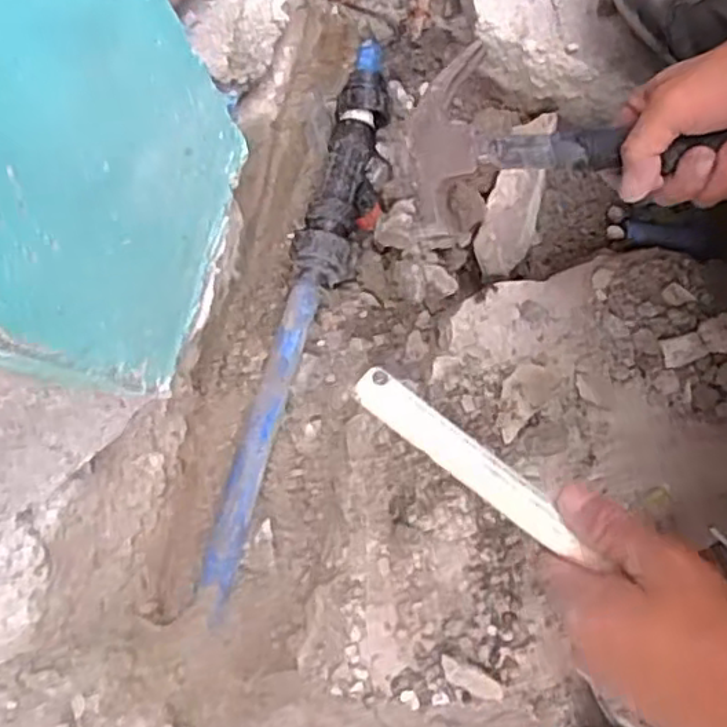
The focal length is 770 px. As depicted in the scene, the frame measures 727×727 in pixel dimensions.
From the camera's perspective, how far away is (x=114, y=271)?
14.73 inches

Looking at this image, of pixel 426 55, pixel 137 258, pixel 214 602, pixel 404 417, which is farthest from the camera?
pixel 426 55

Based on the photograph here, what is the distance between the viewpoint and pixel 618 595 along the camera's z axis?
369 millimetres

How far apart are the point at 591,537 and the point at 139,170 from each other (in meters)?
0.279

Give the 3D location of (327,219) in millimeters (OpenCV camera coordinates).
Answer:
(-26, -109, 573)

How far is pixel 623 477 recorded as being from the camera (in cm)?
53.4

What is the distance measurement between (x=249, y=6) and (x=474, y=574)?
1.347 feet

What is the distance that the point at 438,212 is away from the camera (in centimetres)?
46.9

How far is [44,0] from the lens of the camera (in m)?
0.267

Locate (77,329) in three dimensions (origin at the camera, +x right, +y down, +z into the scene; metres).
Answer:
(-0.120, -0.018, 0.358)

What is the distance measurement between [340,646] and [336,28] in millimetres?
452

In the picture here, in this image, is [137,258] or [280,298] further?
[280,298]

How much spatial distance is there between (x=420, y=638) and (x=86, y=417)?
9.39 inches

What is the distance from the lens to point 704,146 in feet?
1.316

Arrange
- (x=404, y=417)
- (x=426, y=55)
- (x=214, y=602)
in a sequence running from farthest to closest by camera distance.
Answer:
(x=426, y=55), (x=214, y=602), (x=404, y=417)

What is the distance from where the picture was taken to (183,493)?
547 mm

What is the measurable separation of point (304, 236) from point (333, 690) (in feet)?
0.950

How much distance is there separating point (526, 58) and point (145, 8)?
1.075ft

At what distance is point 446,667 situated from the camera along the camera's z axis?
0.509 meters

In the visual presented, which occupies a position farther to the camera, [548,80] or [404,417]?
[548,80]

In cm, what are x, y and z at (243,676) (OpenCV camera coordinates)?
(-6.6, 18.0, 52.7)

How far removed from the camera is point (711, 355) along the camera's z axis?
1.759ft

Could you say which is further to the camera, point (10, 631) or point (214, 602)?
point (214, 602)
